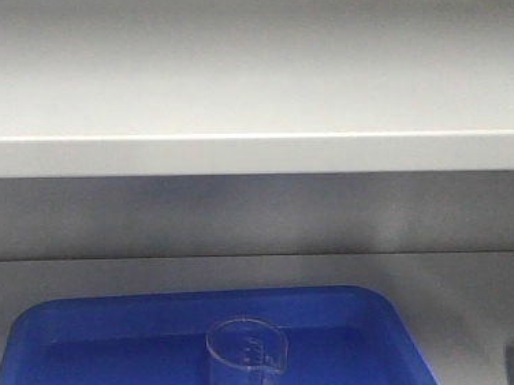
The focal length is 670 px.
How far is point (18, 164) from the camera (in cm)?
29.3
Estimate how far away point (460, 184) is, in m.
0.723
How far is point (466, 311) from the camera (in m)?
0.647
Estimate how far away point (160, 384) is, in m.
0.549
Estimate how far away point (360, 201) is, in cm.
72.2
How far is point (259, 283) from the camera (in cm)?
68.7
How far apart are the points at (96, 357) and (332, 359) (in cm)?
20.3
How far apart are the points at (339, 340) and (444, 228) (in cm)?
22.2
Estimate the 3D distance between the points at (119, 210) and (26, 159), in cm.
42.7
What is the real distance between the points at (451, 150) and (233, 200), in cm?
42.6
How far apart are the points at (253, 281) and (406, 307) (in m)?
0.152
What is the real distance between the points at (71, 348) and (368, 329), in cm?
26.3
